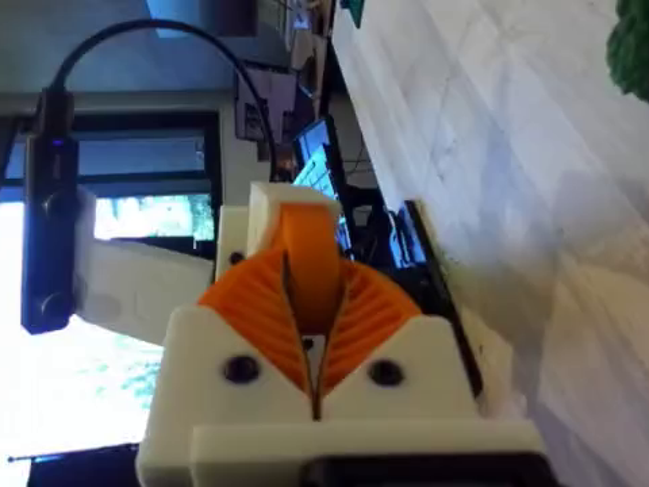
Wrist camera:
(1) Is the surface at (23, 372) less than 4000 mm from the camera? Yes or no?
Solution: yes
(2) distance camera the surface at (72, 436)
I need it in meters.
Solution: about 2.294 m
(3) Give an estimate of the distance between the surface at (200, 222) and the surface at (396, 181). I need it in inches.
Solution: about 107.0 in
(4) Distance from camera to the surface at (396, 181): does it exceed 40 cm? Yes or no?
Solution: yes
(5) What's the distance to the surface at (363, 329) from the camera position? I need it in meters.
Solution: about 0.153 m
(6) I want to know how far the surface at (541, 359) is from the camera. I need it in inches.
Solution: about 12.1 in
